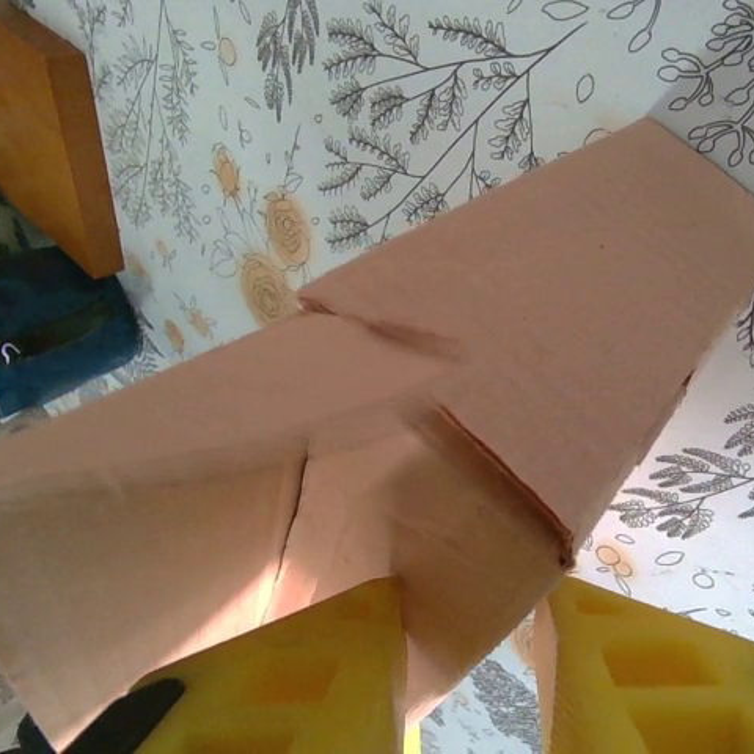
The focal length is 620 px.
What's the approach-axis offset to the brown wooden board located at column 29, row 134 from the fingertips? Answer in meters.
The brown wooden board located at column 29, row 134 is 0.270 m ahead.
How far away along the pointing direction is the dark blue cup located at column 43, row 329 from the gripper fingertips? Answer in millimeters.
241 mm.
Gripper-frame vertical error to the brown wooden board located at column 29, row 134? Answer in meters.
The up/down offset of the brown wooden board located at column 29, row 134 from the tool axis, in the tool frame, is 0.053 m up.
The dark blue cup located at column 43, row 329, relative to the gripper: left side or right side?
Pretty sure it's left.
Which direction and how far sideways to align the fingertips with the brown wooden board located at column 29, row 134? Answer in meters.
Close to 0.225 m to the left.
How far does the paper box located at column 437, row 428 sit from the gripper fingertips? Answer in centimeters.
My estimate: 3.5 cm.
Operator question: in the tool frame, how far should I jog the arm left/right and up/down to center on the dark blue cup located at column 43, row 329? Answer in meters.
The sideways and vertical offset from the gripper's axis to the dark blue cup located at column 43, row 329 is 0.228 m to the left and 0.044 m down.
